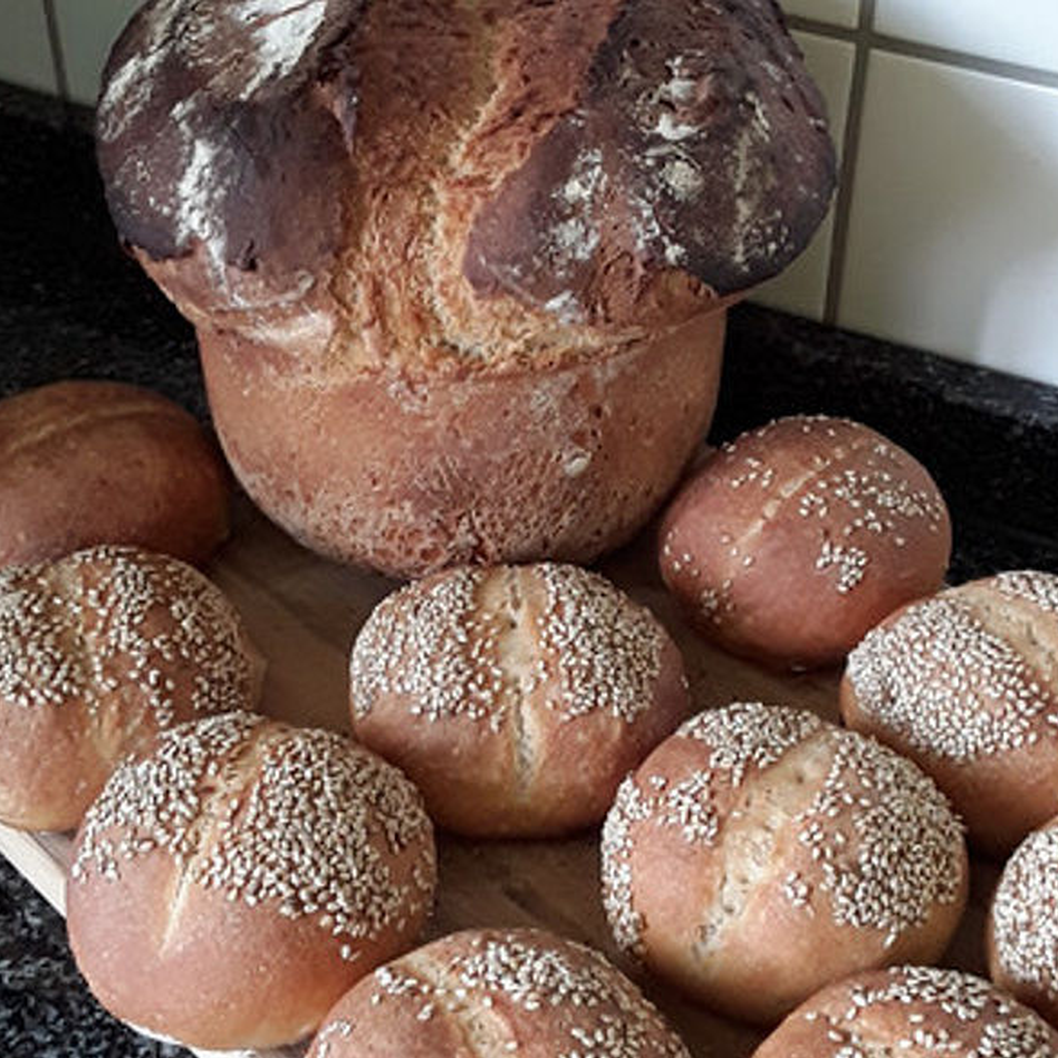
Operator: Find the depth of the sesame seed bread roll at (245, 883). Don't use digits.
Robot: Twenty-four inches
Operator: I'm wondering how far the sesame seed bread roll at (245, 883) is from the square wall tile at (1022, 223). Don't use digits.
Robot: Thirteen inches
Operator: How far off is the square wall tile at (1022, 223) from whoever took this picture? Don't use digits.
Robot: Thirty inches
Operator: Tell me the distance from the viewpoint to the spot at (557, 727). Don't use digits.
Robot: Twenty-six inches
